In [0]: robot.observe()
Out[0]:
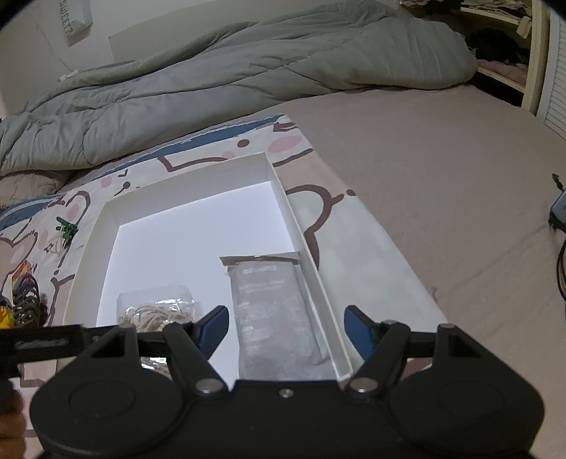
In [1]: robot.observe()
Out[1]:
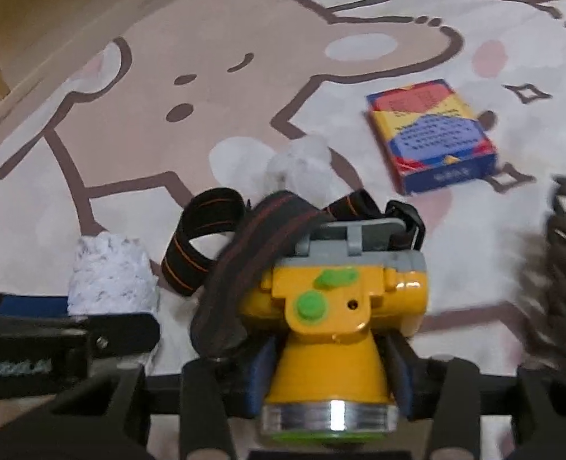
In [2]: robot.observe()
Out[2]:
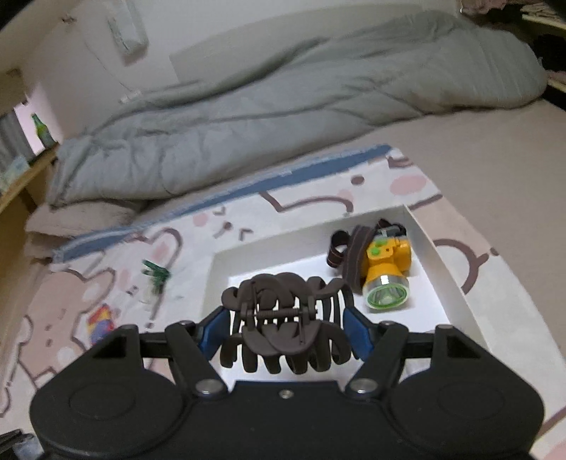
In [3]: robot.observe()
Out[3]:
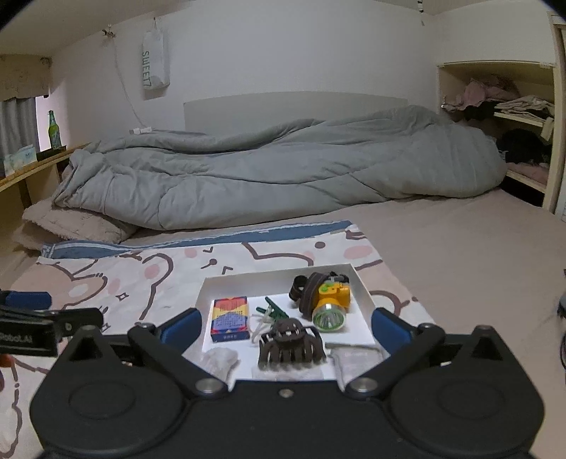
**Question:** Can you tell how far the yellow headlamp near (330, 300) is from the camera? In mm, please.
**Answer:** 385 millimeters

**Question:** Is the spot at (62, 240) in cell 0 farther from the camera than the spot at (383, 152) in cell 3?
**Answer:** no

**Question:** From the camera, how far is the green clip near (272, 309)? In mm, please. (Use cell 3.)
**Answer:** 404 millimeters

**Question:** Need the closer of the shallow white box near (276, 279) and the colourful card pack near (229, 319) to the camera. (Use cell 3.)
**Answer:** the colourful card pack

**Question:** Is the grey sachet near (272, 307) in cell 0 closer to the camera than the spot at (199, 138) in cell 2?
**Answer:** yes

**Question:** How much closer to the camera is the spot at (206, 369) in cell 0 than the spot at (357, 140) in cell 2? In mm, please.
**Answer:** 528 millimeters

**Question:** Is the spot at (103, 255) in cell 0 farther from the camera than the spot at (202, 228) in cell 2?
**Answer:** no

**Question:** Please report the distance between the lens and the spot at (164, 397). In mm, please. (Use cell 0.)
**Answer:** 48 millimeters

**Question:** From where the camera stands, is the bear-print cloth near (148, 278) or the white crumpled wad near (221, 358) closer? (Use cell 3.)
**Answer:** the white crumpled wad

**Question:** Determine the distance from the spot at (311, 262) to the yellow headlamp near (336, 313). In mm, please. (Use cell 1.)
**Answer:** 21 millimeters

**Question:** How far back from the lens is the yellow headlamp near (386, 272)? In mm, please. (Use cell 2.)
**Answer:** 253 millimeters

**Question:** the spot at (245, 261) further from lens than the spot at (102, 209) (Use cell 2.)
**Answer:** no

